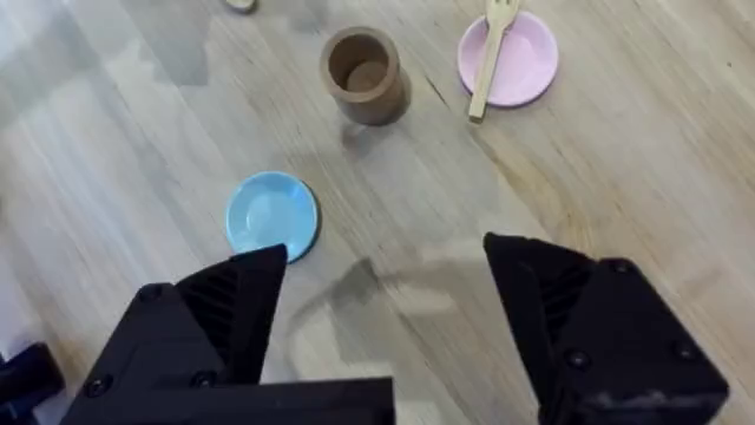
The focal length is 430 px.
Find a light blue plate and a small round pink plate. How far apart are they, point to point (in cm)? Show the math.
Light blue plate: at (271, 213), depth ≈ 36.5 cm
Small round pink plate: at (527, 58), depth ≈ 34.9 cm
Gap across the image ≈ 24.6 cm
Depth gap = 36.5 - 34.9 = 1.6 cm
Total distance = √(gap across the image² + depth gap²) = √(24.6² + 1.6²) = 24.7 cm
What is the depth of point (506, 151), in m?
0.350
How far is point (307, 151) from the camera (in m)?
0.369
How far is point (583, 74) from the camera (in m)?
0.348
